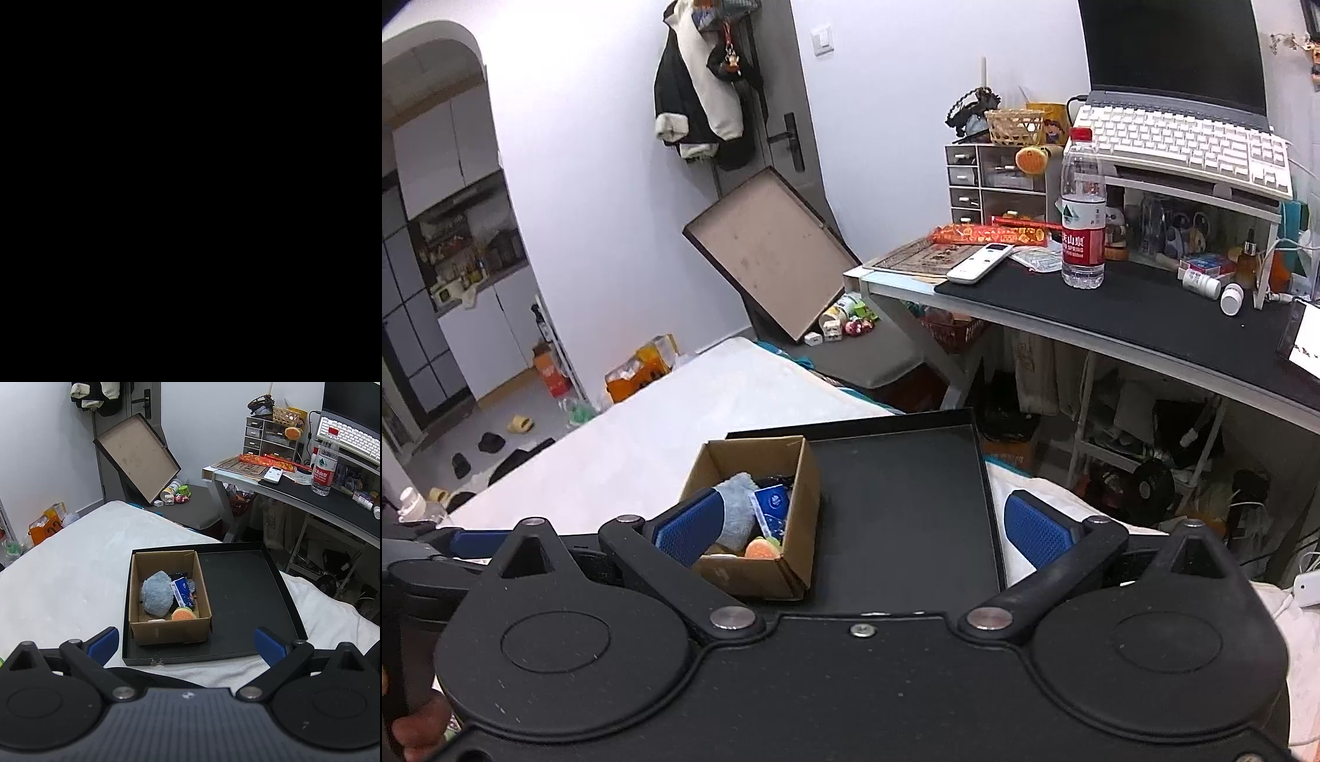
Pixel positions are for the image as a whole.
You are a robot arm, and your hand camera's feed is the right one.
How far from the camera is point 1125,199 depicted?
2.030 feet

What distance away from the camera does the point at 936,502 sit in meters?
0.57

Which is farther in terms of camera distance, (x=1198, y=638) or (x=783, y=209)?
(x=783, y=209)

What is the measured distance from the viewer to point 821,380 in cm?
85.5

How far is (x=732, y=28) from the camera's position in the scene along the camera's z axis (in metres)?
1.10

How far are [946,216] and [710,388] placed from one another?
714 millimetres

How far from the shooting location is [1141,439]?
2.603 feet

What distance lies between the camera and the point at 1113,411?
845 mm

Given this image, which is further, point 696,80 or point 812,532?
point 696,80

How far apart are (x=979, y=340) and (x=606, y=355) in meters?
1.52

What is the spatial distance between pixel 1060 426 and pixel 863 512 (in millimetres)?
742

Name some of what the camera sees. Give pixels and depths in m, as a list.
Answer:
- box (787, 565): 0.430 m
- plush (739, 507): 0.516 m

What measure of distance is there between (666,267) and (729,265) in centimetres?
93.0

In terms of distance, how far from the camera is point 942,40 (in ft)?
2.50

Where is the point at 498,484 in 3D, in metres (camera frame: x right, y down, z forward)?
(-0.844, 0.222, 0.732)

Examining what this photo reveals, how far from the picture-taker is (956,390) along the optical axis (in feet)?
3.40

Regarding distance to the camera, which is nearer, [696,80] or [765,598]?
[765,598]

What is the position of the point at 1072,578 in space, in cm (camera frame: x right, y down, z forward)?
(3.7, 3.3, 6.6)
